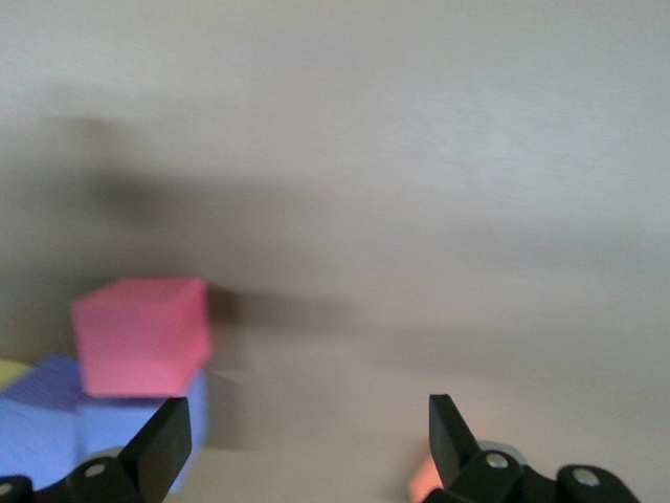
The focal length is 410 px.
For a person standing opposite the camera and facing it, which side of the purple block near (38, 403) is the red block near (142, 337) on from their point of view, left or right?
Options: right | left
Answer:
left
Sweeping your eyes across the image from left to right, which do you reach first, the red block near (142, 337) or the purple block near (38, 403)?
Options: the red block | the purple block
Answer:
the purple block
